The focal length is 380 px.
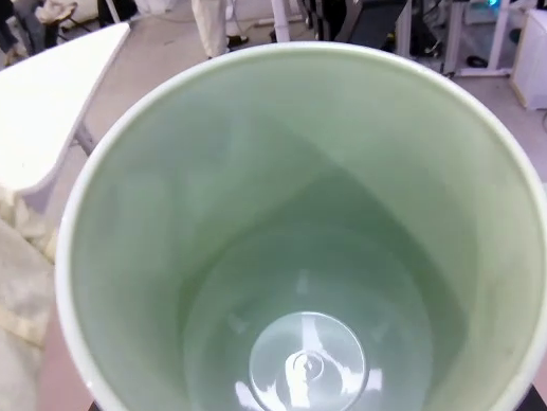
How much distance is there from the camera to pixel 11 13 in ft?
10.811

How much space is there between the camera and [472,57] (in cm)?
199.8

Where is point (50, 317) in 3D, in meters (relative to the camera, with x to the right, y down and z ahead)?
(-0.268, 0.132, 0.393)

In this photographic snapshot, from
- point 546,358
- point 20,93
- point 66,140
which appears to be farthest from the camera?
point 20,93

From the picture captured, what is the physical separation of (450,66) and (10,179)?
1996mm

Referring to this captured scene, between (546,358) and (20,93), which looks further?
(20,93)

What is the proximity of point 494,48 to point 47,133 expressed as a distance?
214.3cm

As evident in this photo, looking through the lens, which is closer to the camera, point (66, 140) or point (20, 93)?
point (66, 140)

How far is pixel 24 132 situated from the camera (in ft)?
2.290

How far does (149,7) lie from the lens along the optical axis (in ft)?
10.609

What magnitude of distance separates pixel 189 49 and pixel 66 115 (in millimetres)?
2132

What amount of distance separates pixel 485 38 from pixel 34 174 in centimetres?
265.0

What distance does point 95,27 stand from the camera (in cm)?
331.1

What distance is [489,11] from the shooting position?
2.209 m

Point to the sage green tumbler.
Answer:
(310, 264)

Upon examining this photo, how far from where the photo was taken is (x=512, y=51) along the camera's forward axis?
78.34 inches

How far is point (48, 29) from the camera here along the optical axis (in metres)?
2.642

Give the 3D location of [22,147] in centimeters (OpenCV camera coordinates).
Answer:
(-51.5, -11.8, 66.5)
